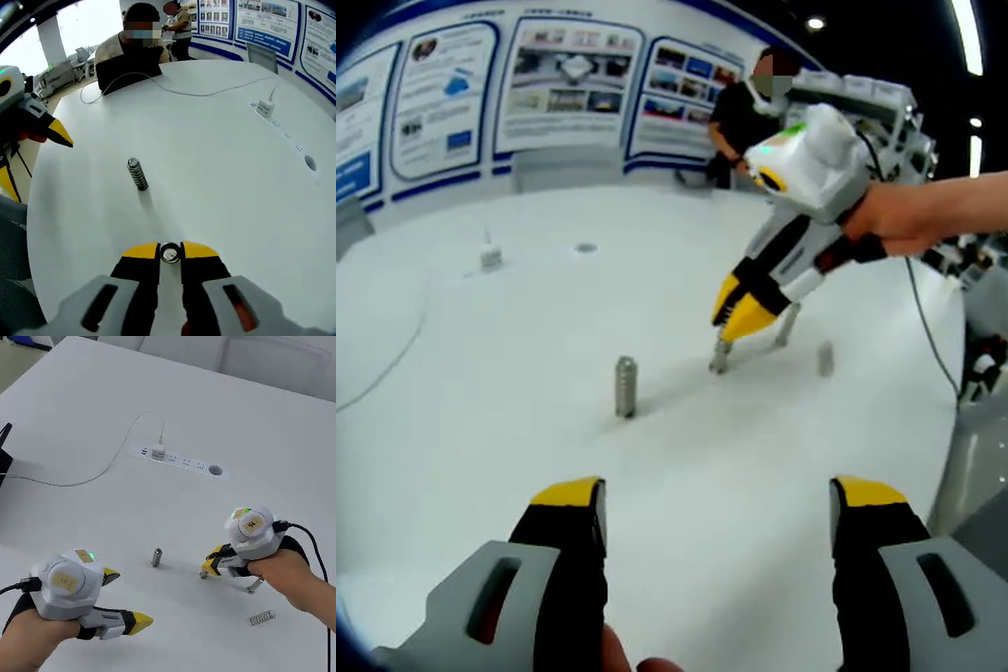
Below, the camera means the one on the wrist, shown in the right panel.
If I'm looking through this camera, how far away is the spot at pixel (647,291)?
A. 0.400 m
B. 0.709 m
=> A
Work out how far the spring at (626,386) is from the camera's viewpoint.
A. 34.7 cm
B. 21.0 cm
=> B
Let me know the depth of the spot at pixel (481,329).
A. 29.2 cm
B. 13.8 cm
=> A
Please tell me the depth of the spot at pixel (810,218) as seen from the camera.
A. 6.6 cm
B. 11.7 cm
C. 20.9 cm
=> C
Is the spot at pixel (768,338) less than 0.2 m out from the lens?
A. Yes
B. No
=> B
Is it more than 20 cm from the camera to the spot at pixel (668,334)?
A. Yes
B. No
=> A
